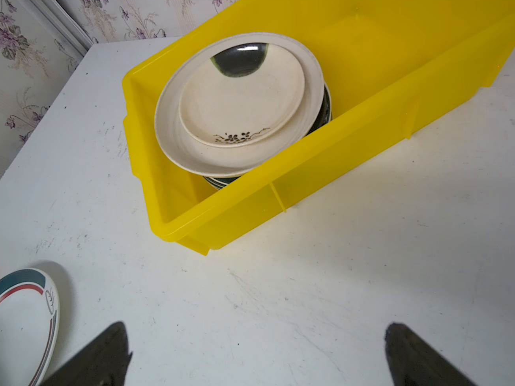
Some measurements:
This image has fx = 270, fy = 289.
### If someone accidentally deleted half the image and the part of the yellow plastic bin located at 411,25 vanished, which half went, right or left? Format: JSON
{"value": "right"}

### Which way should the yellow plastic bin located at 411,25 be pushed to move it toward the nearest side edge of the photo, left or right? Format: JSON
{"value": "right"}

